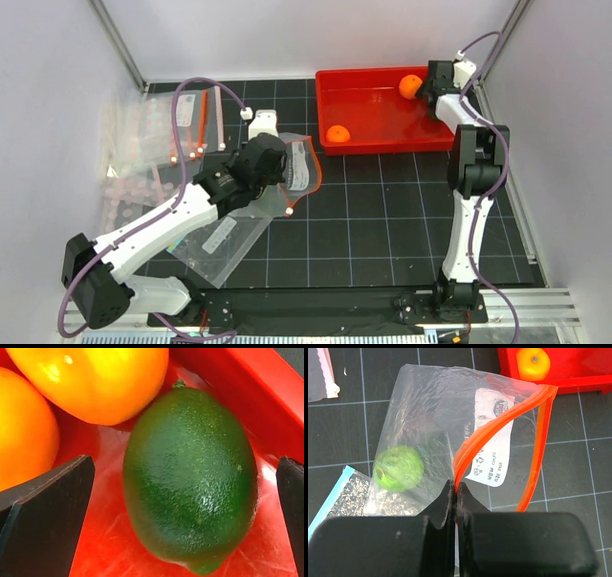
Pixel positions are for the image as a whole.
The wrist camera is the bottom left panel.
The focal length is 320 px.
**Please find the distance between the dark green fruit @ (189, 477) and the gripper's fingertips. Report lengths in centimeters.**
Approximately 1.2cm.

